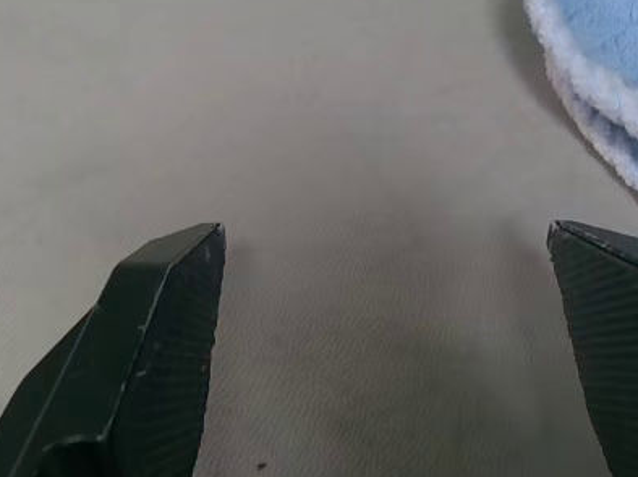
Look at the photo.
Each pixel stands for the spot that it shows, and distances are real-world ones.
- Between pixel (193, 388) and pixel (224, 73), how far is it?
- Roughly 7.9 centimeters in a straight line.
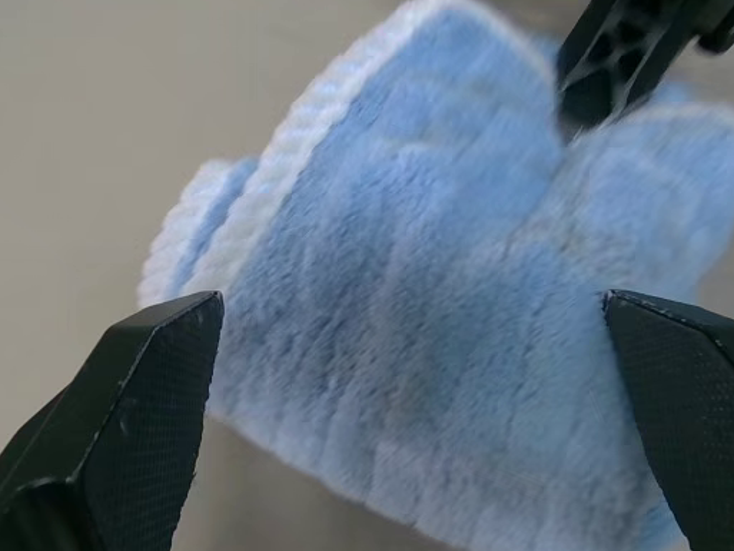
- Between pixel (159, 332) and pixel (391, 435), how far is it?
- Roughly 4.9 centimeters in a straight line.
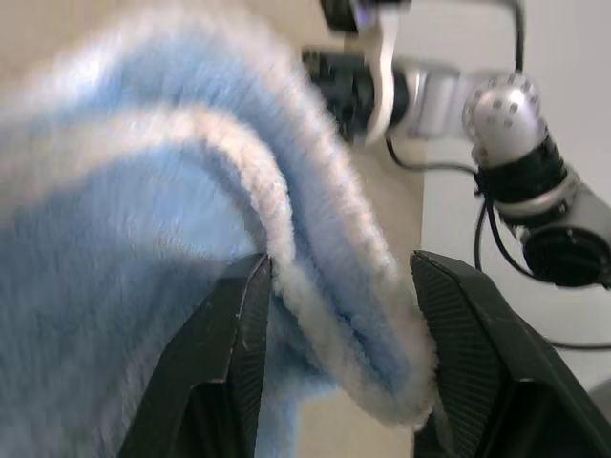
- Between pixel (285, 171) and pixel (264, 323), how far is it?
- Roughly 4.1 centimeters in a straight line.
